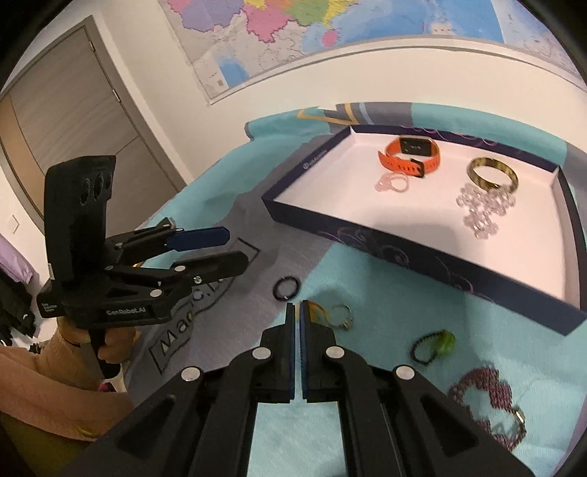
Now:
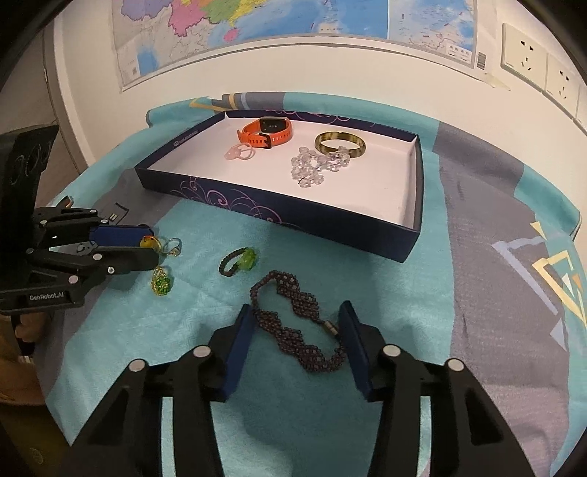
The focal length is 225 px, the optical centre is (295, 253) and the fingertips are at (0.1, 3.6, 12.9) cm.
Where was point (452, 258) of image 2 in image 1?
out of view
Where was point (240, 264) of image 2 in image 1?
[441, 353]
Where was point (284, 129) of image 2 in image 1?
[432, 153]
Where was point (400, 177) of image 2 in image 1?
[552, 221]
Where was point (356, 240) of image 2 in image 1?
[543, 317]
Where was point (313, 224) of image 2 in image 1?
[508, 298]
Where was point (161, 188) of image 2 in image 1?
[303, 225]
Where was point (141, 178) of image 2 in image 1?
[271, 210]
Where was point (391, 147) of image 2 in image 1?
[533, 177]
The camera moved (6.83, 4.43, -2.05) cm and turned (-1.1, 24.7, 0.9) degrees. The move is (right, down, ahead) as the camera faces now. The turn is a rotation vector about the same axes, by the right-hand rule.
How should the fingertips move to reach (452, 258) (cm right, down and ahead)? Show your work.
Same point in image 1: out of view, so can't triangulate
Depth ~ 14.4 cm
Right of the camera ~ 12.2 cm
Down from the camera ~ 0.4 cm
From the fingertips = (right, down, depth) - fingertips = (12.2, 0.4, 14.4) - (0.1, 3.6, 12.9) = (12.1, -3.2, 1.5) cm
Between the fingers? no
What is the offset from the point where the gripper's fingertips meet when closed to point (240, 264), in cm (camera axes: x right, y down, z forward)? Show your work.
Same point in image 1: (441, 353)
Lens distortion: too large to triangulate
Depth ~ 14.2 cm
Right of the camera = (x - centre x) * depth / focal length = (240 - 295) * 14.2 / 225 = -3.5 cm
Down from the camera = (y - centre y) * depth / focal length = (264 - 253) * 14.2 / 225 = 0.7 cm
From the fingertips = (right, down, depth) - fingertips = (-3.5, 0.7, 14.2) - (0.1, 3.6, 12.9) = (-3.6, -2.9, 1.3) cm
Between the fingers? no
